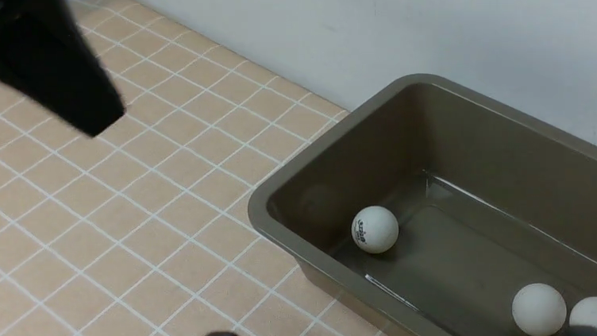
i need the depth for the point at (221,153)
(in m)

Approximately 0.723 metres.

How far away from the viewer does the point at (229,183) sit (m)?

0.692 metres, roughly.

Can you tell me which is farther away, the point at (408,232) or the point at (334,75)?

The point at (334,75) is farther.

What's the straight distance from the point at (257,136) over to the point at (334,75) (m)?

Around 0.102 metres.

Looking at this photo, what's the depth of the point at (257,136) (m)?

Depth: 0.737 metres.

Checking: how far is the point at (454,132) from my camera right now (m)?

Roughly 0.630 metres from the viewpoint.

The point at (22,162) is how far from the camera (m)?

About 0.736 metres from the camera.

